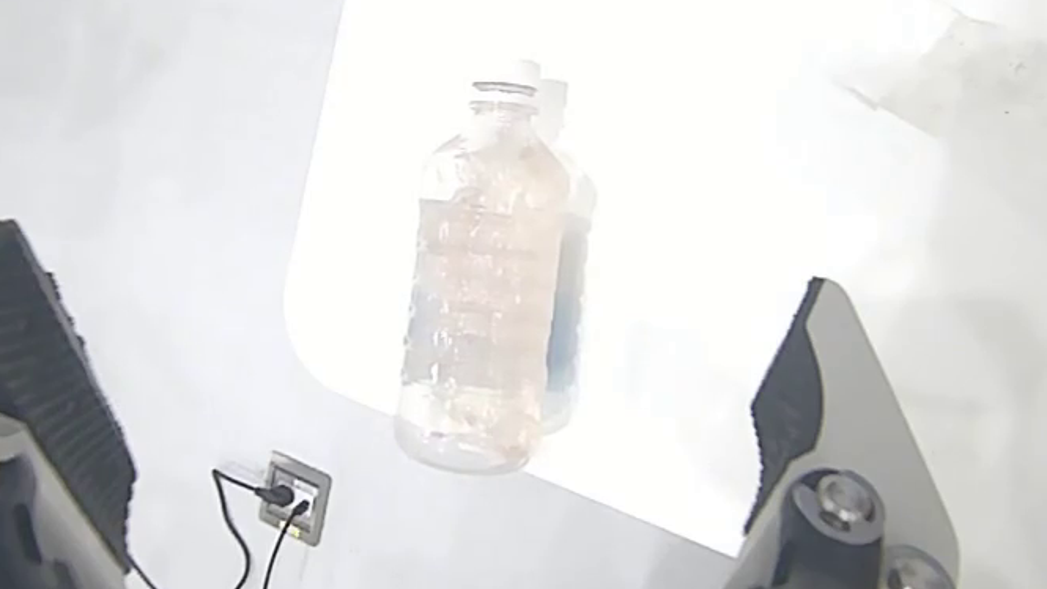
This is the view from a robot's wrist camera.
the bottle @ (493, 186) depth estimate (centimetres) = 34
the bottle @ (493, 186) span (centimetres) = 18
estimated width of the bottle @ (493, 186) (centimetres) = 6
